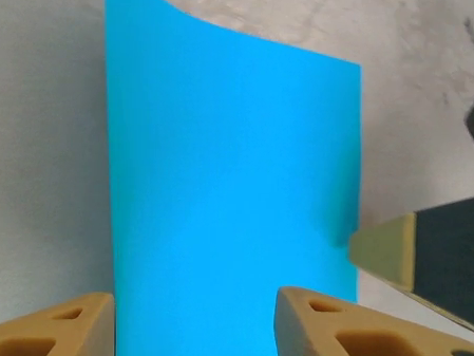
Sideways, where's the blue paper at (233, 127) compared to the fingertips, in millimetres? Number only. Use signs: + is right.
+18
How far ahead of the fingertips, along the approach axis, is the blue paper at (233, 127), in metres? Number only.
0.099
